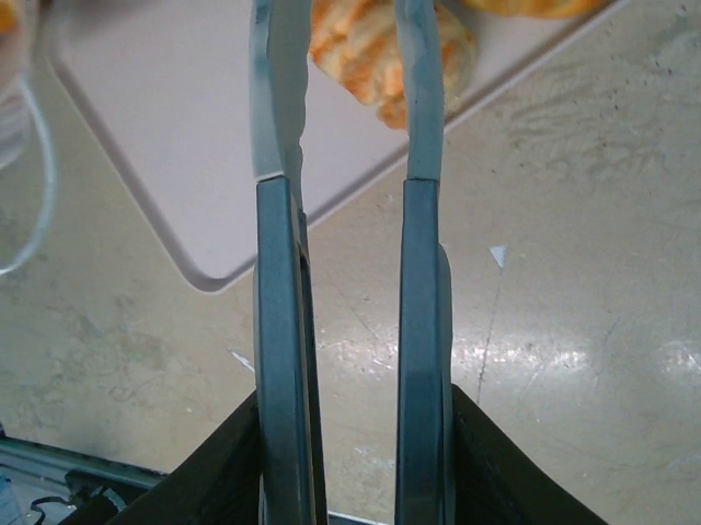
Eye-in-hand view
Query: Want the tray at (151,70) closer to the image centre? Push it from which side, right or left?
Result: left
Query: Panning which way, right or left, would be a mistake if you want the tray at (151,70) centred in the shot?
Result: right
